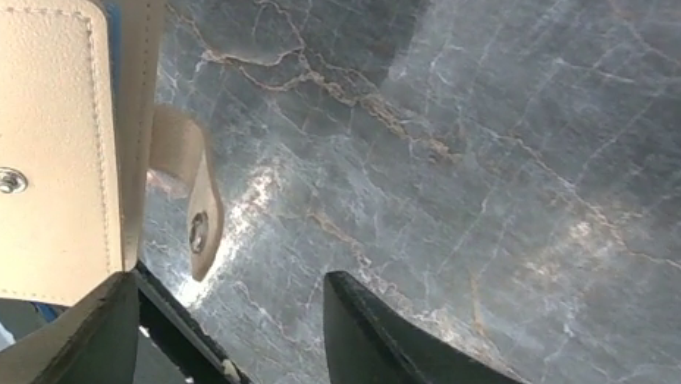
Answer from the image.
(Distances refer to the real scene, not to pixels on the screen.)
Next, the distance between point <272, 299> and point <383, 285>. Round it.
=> 2 inches
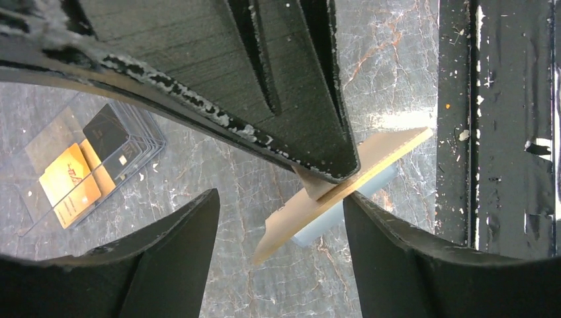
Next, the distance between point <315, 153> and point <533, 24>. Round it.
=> 12 inches
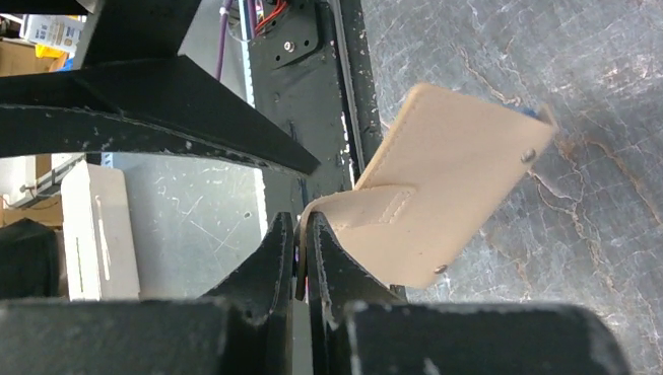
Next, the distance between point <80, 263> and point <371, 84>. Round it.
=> 20 inches
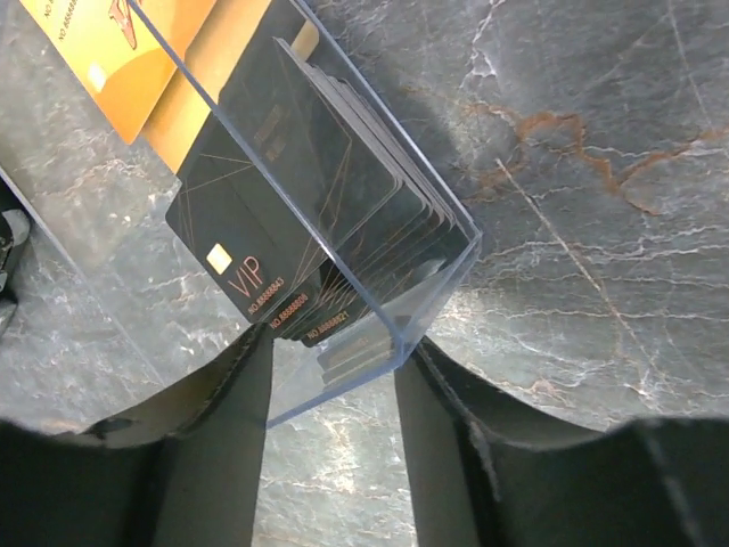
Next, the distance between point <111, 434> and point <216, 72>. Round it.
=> 5 inches
